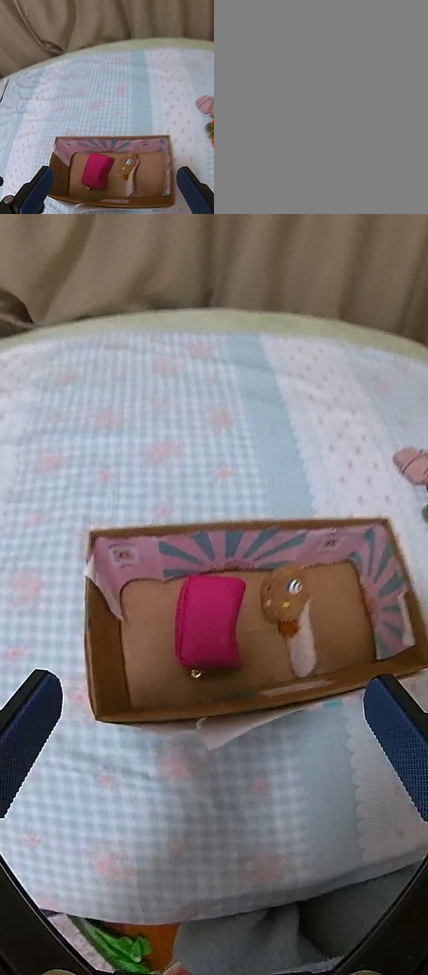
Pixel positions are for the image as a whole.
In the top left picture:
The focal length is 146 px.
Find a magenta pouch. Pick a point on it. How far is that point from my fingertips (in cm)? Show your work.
Where the fingertips would meet: pixel (116, 165), depth: about 12.9 cm
Magenta pouch: pixel (97, 173), depth: about 36.3 cm
Ahead = object depth - fingertip depth = 36.3 - 12.9 = 23.4 cm
Right of the fingertips: about -4.8 cm
Down from the fingertips: about 8.9 cm
Straight-line distance = sqrt(ahead^2 + right^2 + down^2) = sqrt(23.4^2 + (-4.8)^2 + 8.9^2) = 25.5 cm
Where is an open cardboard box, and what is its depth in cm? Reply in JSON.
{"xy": [59, 177], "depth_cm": 38.0}
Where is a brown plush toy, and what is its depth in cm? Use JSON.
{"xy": [128, 163], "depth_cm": 37.2}
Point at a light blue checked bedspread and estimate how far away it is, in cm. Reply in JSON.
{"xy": [102, 95], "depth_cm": 55.2}
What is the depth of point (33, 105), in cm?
63.1
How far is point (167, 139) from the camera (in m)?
0.33
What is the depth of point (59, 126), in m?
0.53
